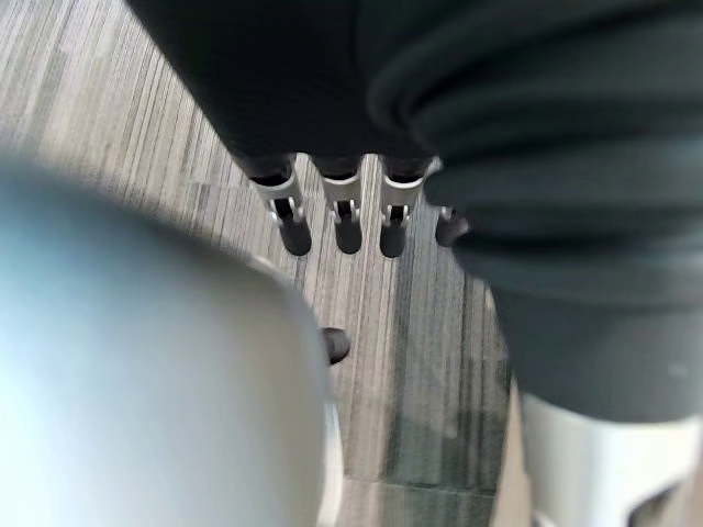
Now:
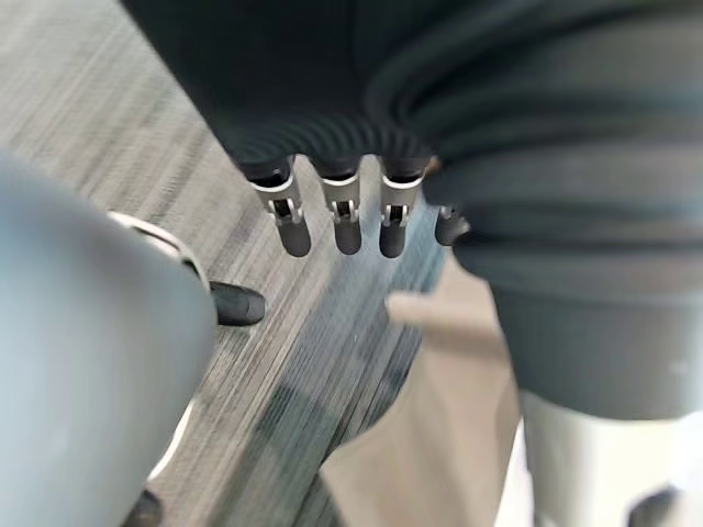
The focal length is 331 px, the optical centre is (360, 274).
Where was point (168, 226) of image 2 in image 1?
hidden
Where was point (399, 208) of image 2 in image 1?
on the gripper
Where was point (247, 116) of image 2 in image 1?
on the gripper
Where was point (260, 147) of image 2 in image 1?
on the gripper
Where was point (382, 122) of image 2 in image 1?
on the gripper
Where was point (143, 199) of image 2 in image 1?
hidden
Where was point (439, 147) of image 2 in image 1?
on the gripper
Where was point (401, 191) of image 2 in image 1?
on the gripper
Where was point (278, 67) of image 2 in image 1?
on the gripper
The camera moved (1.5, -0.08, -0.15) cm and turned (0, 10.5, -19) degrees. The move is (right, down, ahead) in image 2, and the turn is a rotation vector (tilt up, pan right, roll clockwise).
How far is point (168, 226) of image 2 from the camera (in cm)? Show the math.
Same point in image 1: hidden, so can't triangulate
Estimated depth ≈ 54.6 cm
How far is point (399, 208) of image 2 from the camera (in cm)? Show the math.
Same point in image 1: it moves with the camera, so can't triangulate
Estimated depth ≈ 15.7 cm
